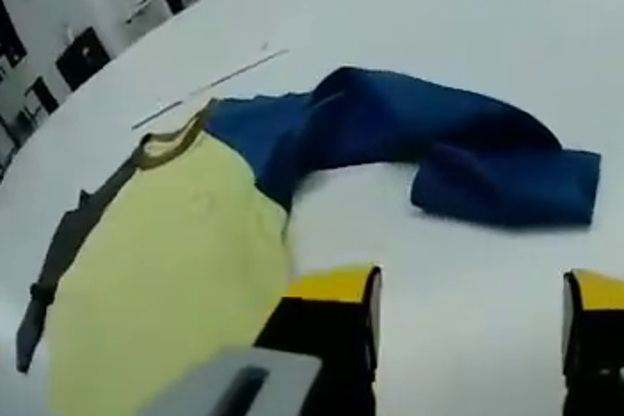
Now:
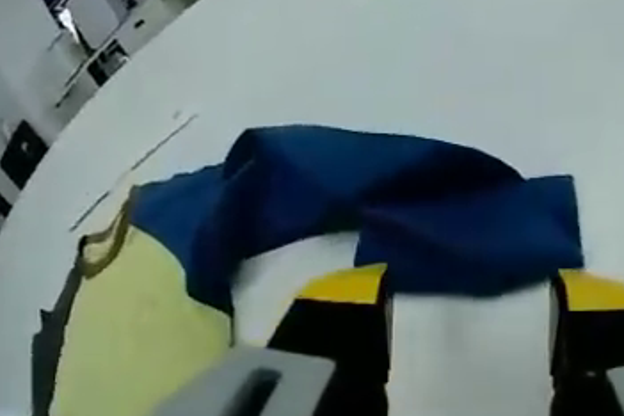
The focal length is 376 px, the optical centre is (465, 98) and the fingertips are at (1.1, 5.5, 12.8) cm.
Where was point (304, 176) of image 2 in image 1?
[385, 112]
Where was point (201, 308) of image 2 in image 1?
[261, 206]
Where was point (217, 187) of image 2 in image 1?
[301, 110]
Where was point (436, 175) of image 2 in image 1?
[495, 126]
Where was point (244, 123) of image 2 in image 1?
[338, 62]
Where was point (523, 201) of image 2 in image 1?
[558, 165]
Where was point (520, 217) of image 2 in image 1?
[553, 176]
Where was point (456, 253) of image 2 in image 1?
[501, 191]
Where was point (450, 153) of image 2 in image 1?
[510, 111]
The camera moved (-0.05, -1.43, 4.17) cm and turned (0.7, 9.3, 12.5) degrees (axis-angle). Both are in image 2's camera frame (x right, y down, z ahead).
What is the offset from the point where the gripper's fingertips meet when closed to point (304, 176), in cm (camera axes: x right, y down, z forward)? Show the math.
Same point in image 1: (385, 112)
Lens distortion: too large to triangulate
Depth ≈ 17.3 cm
Right of the camera ≈ -8.0 cm
Down from the camera ≈ 3.9 cm
From the fingertips = (right, down, depth) − fingertips = (-8.0, 3.9, 17.3) − (1.1, 5.5, 12.8) = (-9.1, -1.6, 4.5) cm
Is that point where the fingertips would close? no
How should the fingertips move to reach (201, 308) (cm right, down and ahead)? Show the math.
Same point in image 1: (261, 206)
Lens distortion: too large to triangulate
Depth ≈ 14.2 cm
Right of the camera ≈ -14.3 cm
Down from the camera ≈ 11.4 cm
From the fingertips = (right, down, depth) − fingertips = (-14.3, 11.4, 14.2) − (1.1, 5.5, 12.8) = (-15.4, 5.9, 1.4) cm
Is that point where the fingertips would close? no
